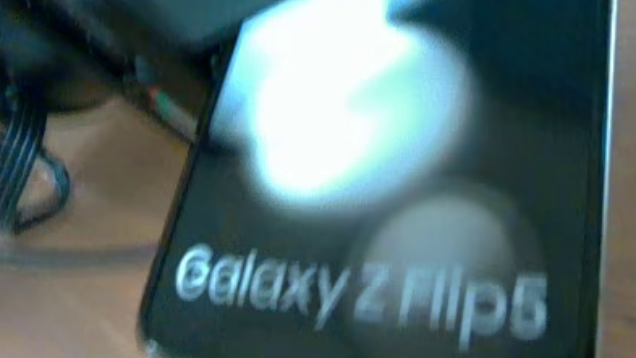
What's the z-distance of the spot at pixel <491, 276> from the camera (inches)?
=> 2.5
How far away does the spot at pixel <89, 80> sit from the point where this was shot (inches)?
=> 5.4
The spot at pixel <89, 80> and the spot at pixel <585, 255>: distance (inches)?
=> 4.8
